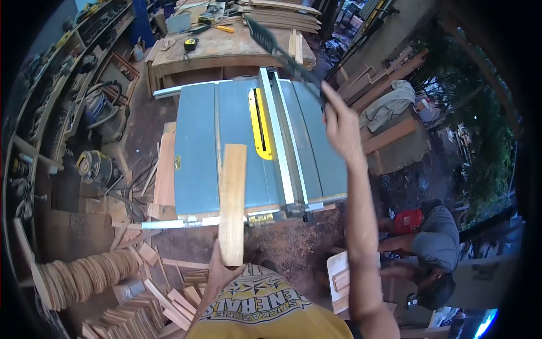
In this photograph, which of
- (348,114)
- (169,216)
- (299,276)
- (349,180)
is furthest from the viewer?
(299,276)

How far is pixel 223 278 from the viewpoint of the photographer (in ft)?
1.403

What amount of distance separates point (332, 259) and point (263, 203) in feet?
2.472

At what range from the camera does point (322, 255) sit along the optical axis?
4.628ft

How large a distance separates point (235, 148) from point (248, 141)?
0.211ft

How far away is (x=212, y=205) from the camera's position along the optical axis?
548 millimetres

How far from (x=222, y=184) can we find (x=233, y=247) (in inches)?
8.05

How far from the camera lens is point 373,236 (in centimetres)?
30.7

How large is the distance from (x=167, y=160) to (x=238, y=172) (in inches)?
18.72

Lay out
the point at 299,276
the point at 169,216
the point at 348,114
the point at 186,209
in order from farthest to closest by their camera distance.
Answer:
the point at 299,276 > the point at 169,216 > the point at 186,209 > the point at 348,114

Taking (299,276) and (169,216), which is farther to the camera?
(299,276)

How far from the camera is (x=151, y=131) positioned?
138.3 cm

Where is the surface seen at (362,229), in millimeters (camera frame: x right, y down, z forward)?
(205, 106, 311)

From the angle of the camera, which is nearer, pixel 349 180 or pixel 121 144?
pixel 349 180

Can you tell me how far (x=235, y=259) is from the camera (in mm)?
481

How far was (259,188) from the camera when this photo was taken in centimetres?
58.3

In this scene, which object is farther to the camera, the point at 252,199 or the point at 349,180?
the point at 252,199

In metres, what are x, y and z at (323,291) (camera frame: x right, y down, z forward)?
(0.576, 1.095, 1.349)

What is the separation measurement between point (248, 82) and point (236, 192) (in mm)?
501

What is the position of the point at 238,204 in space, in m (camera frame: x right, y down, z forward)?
(-0.080, 0.082, 0.533)

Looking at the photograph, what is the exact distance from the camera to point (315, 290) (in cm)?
132.2

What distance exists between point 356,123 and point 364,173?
97 mm

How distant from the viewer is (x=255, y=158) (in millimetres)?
612
